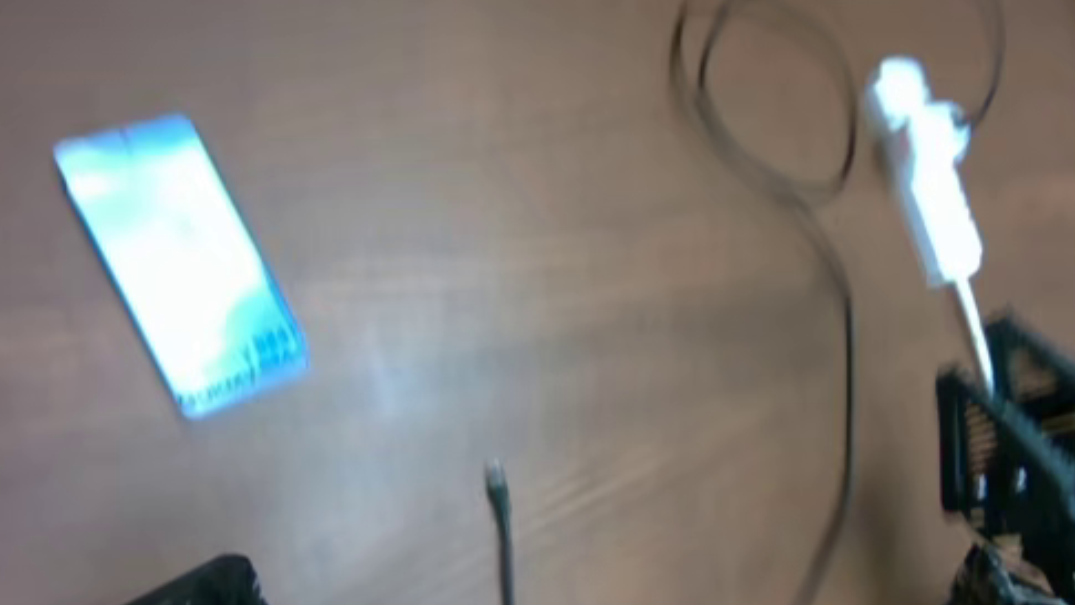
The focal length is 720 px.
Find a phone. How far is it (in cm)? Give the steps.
Location: (213, 320)
Endpoints: (115, 129), (252, 392)
Apparent size = √((252 - 115)² + (392 - 129)²) = 297 px
Real size ≈ 17.9 cm
Distance from the camera = focal length · real size / apparent size = 720 · 17.9 / 297 = 43.4 cm
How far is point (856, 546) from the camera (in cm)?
59.2
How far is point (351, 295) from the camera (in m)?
0.466
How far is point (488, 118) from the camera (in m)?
0.537
